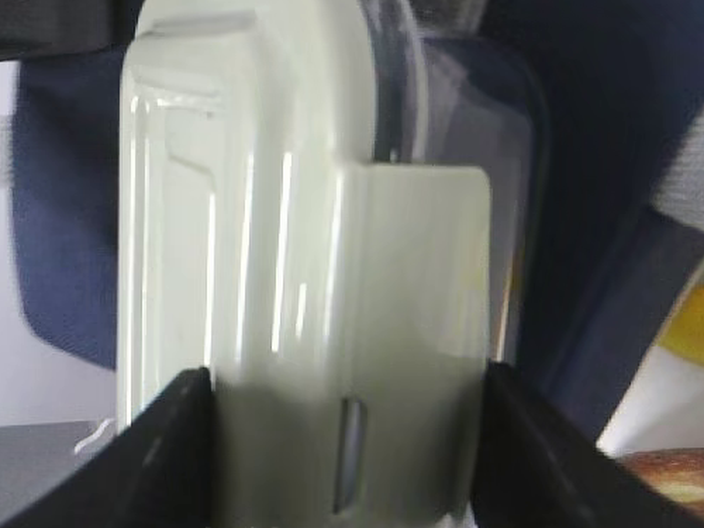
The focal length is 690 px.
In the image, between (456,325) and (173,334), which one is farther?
(173,334)

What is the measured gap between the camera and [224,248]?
10.6 cm

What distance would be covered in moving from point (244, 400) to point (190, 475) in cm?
1.3

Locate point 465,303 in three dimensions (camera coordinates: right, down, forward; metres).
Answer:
(0.016, 0.006, 0.098)

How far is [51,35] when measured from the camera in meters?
0.199

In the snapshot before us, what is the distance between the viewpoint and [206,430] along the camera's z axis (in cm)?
10.6

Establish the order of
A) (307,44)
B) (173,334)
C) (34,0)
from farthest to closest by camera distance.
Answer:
1. (34,0)
2. (173,334)
3. (307,44)

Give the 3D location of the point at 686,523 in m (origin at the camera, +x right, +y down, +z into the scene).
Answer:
(0.035, 0.027, 0.073)

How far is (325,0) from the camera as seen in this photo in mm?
90

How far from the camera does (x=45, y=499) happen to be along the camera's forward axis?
78mm

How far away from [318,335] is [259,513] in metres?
0.031

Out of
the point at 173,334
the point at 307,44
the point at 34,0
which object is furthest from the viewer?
the point at 34,0

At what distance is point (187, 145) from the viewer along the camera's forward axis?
0.120m

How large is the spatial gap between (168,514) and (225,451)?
0.021m

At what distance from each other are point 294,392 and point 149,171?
0.062 meters

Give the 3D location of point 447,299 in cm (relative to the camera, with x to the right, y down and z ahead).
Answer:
(1.3, 0.5, 9.6)

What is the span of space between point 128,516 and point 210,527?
1.66 inches

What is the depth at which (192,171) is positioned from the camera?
0.393 ft

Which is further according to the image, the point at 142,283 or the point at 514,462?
the point at 142,283

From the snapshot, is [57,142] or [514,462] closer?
[514,462]

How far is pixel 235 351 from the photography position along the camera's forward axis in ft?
0.344

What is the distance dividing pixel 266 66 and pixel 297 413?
0.159ft

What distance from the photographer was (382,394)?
3.78 inches
